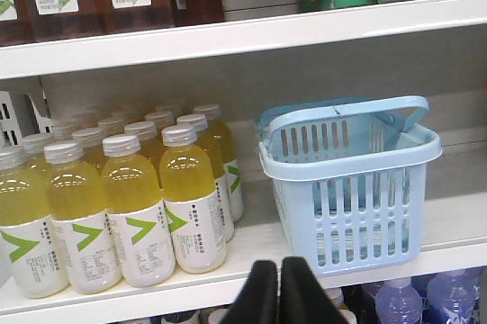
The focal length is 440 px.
the pale blue basket handle near 417,102 side relative to gripper (left/right) ... right
gripper advance needed to reach the pale blue basket handle near 417,102 ... 36.3 cm
